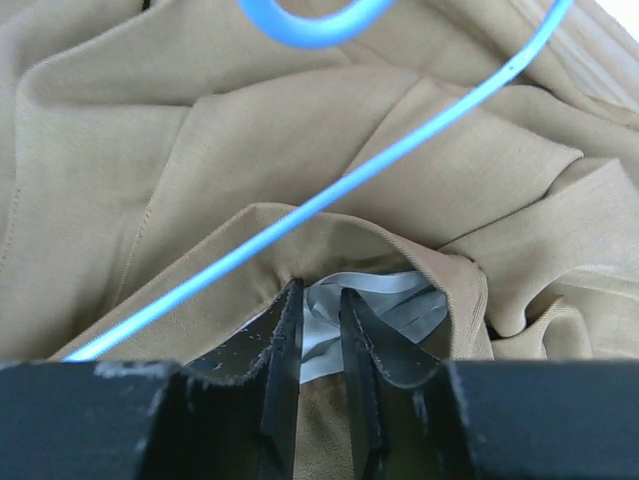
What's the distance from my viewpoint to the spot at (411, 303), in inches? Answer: 6.0 inches
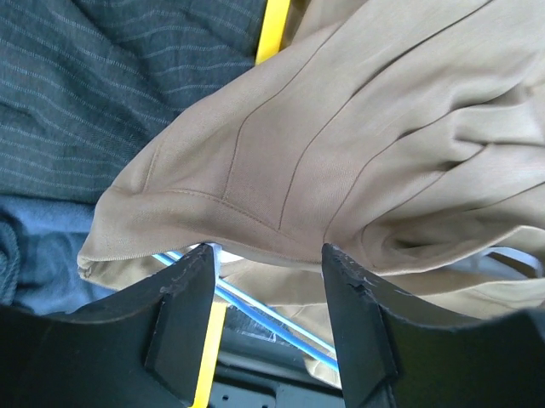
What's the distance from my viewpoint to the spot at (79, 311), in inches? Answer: 2.8 inches
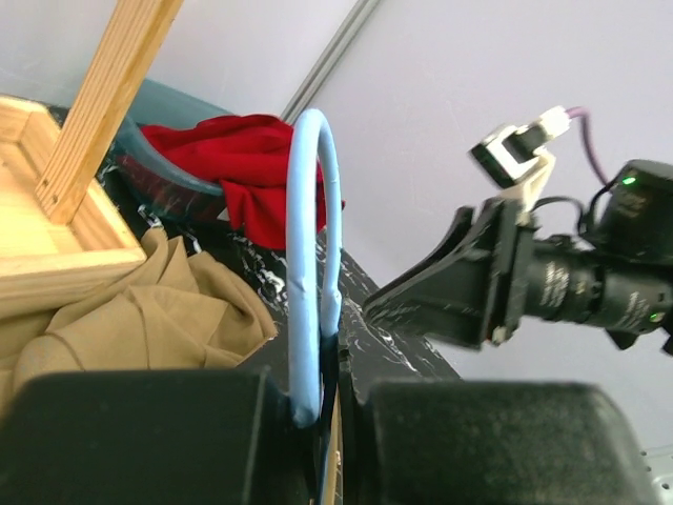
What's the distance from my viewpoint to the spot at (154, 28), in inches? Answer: 12.3 inches
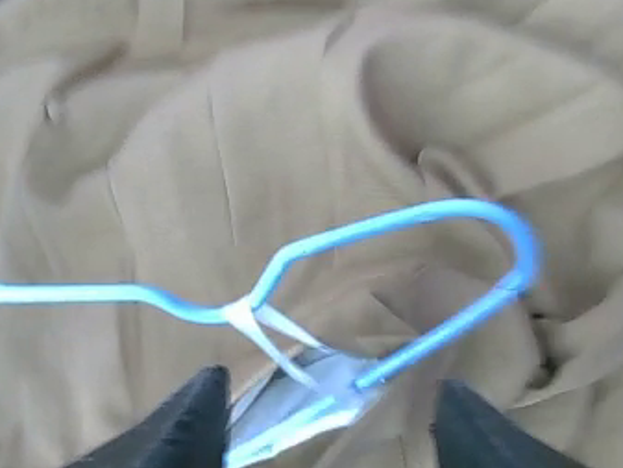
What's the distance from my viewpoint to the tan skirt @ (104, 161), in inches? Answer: 13.5 inches
